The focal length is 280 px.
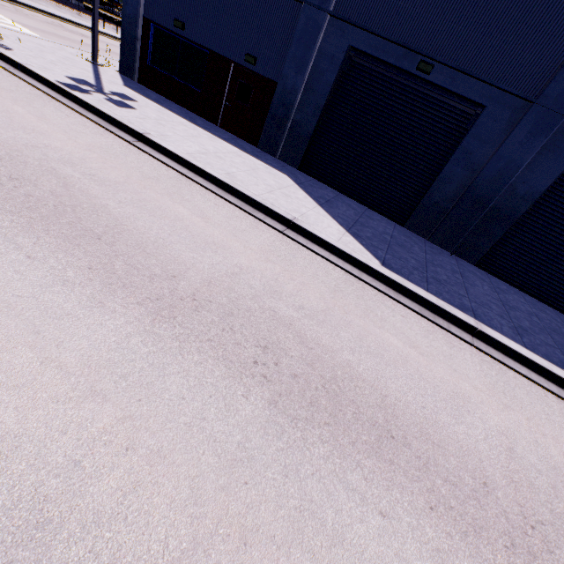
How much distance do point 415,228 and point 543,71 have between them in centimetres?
546

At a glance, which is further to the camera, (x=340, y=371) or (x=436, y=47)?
(x=436, y=47)

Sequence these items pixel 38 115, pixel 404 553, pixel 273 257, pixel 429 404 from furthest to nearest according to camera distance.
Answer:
pixel 38 115 > pixel 273 257 > pixel 429 404 > pixel 404 553

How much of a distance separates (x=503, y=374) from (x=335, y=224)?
17.3ft

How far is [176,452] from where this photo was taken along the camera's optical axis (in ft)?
8.30

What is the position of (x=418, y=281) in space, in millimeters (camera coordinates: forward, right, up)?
(7242, 3497, 11)

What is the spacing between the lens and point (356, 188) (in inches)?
462

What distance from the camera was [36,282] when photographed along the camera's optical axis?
3.33m

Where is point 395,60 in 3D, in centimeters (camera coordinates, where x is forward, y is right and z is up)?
(936, 376, 736)

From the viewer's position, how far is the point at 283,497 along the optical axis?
8.45 ft

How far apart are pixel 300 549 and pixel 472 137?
11.7m

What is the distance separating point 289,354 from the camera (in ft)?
13.0

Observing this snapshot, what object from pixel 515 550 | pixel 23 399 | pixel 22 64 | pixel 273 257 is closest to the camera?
pixel 23 399

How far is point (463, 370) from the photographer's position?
533 centimetres

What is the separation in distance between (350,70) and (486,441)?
38.5 feet

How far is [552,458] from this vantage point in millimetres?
4363

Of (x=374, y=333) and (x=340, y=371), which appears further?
(x=374, y=333)

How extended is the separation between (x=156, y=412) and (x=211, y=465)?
0.72 meters

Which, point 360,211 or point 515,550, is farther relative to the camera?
point 360,211

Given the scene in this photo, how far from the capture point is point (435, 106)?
31.7 feet

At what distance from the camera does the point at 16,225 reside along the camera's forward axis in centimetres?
390

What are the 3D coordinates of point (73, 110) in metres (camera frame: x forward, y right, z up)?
(8.08, -5.97, 4.91)

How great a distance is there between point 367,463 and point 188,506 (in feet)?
6.32
